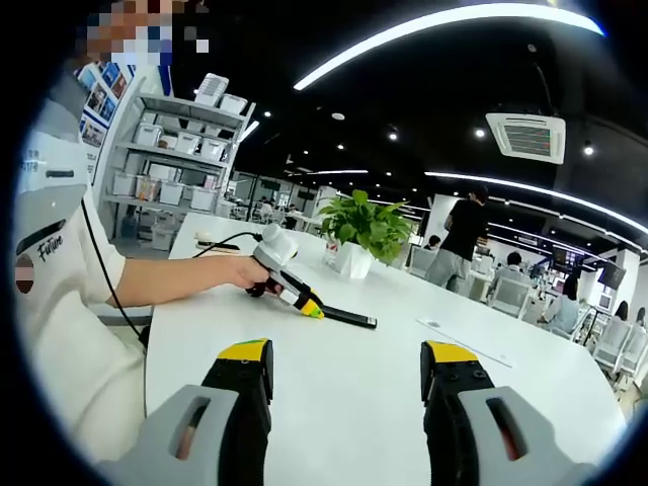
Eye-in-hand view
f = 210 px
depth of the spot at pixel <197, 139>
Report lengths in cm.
Approximately 170.3cm
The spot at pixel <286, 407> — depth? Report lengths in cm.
Approximately 17.1cm
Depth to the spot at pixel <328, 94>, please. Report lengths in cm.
Approximately 273.9cm
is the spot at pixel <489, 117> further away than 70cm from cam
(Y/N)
Y
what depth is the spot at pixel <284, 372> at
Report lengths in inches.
Approximately 9.0in
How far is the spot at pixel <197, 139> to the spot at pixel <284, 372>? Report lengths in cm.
Approximately 249.0cm
